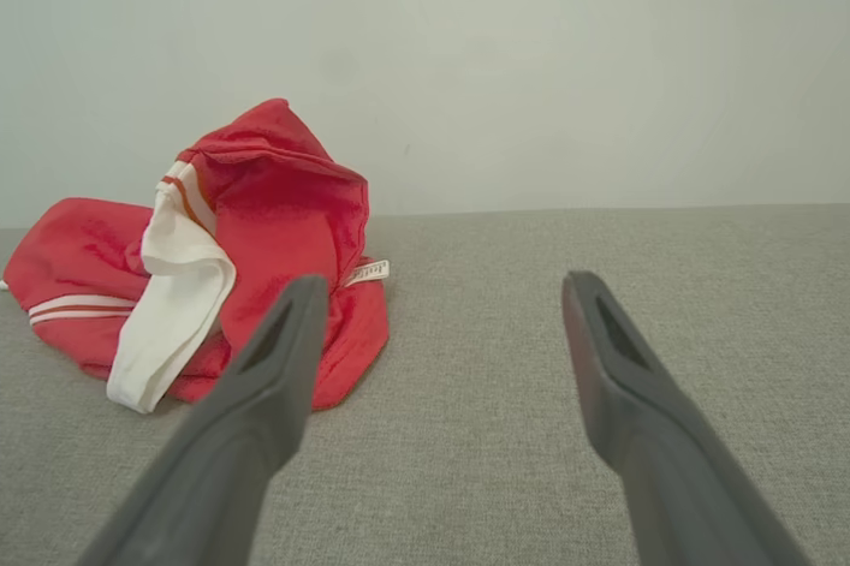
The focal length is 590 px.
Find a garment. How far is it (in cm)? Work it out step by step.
Pixel: (262, 220)
Opposite edges: (76, 363), (367, 220)
Apparent size = √((367 − 76)² + (363 − 220)²) = 324 px
Actual size ≈ 16.7 cm
Depth = focal length × actual size ÷ apparent size = 590 × 16.7 ÷ 324 = 30.4 cm
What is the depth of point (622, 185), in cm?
67.2
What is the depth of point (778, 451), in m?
0.24
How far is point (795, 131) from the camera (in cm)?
62.3
